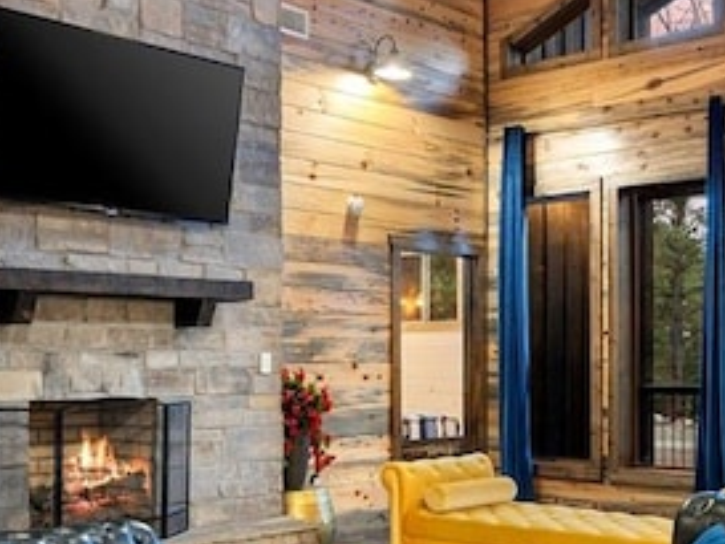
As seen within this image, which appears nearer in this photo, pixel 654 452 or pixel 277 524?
pixel 277 524

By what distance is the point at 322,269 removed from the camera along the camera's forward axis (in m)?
7.95

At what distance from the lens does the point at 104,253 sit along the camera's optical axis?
6.01 meters

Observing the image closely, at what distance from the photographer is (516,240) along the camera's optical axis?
890 cm

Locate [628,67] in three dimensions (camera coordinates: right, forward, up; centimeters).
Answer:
(194, 853, 148)

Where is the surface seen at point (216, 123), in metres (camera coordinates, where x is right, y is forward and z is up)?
(-0.80, 6.40, 0.81)

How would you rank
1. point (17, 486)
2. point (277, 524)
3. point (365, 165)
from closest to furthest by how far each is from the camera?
1. point (17, 486)
2. point (277, 524)
3. point (365, 165)

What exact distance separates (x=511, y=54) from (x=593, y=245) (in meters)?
1.77

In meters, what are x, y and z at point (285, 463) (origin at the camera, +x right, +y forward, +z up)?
(-0.49, 7.26, -1.23)

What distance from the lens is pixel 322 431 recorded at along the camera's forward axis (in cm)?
780

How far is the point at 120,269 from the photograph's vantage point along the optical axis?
6.06 metres

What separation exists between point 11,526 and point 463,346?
179 inches

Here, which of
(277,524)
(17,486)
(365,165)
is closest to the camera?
(17,486)

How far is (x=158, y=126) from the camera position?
6.10 m

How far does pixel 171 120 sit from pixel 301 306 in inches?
79.2

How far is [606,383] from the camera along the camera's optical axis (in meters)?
8.50

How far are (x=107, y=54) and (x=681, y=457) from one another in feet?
16.2

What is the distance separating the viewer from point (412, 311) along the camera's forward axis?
10.3m

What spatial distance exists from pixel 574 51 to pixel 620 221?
1397 millimetres

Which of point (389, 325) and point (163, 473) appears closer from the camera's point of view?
point (163, 473)

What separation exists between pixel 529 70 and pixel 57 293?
482 cm

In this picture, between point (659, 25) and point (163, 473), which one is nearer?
point (163, 473)

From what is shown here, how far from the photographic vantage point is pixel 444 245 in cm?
890
